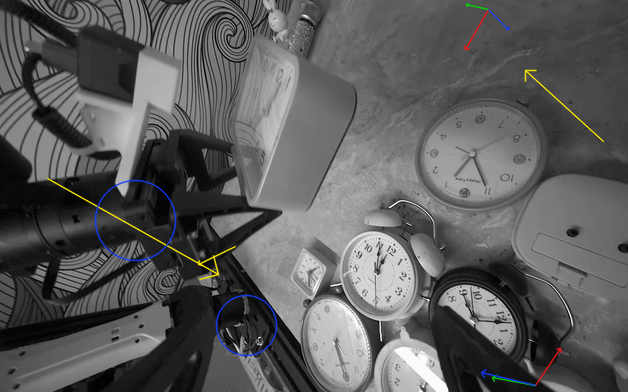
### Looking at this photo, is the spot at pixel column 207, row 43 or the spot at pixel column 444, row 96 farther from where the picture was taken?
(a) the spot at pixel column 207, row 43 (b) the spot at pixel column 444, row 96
a

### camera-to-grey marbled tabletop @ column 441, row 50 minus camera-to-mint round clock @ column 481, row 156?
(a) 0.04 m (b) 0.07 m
b

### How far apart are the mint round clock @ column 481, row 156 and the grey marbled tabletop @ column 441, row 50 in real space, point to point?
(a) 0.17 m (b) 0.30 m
a

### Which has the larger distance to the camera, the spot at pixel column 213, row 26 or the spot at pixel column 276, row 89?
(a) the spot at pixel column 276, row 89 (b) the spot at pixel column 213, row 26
b

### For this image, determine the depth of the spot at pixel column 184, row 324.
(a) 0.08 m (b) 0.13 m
a

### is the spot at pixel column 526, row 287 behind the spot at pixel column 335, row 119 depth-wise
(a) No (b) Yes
b

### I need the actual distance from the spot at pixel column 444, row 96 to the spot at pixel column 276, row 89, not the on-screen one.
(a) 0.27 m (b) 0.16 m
a

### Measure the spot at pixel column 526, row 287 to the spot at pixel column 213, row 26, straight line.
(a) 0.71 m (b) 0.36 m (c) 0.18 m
a

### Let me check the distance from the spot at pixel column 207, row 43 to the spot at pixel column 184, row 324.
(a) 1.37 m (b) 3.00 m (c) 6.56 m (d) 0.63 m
d

